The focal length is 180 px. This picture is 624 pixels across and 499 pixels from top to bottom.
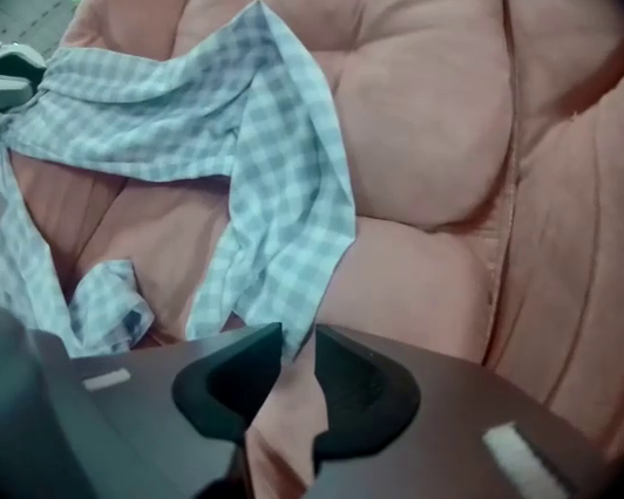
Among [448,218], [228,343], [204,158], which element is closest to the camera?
[228,343]

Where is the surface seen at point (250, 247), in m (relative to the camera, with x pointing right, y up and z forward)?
(-0.047, 0.001, 0.129)

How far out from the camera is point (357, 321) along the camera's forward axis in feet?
0.332

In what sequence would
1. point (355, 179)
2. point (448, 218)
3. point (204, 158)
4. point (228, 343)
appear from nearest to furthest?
1. point (228, 343)
2. point (448, 218)
3. point (355, 179)
4. point (204, 158)

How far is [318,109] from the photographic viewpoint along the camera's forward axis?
100 mm

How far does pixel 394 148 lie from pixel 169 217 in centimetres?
21.1

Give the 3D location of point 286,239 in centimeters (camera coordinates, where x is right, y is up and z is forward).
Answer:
(-1.9, 0.7, 13.2)

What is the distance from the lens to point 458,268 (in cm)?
9.0

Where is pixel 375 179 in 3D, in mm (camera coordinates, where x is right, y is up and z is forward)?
(44, 47, 112)

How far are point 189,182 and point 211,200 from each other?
0.040 meters

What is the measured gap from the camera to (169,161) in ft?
0.453

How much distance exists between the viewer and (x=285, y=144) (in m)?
0.119

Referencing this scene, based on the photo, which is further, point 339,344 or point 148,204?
point 148,204

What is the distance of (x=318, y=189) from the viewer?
125 millimetres

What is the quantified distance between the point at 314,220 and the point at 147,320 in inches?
6.95

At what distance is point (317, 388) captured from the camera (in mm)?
94

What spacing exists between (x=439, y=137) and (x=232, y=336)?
0.159m

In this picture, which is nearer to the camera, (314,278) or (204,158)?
(314,278)

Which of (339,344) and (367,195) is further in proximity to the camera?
(367,195)

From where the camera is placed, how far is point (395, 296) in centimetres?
9.9

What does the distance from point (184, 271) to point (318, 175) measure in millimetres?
154

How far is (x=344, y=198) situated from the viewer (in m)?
0.116

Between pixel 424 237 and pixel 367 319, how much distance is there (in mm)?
65
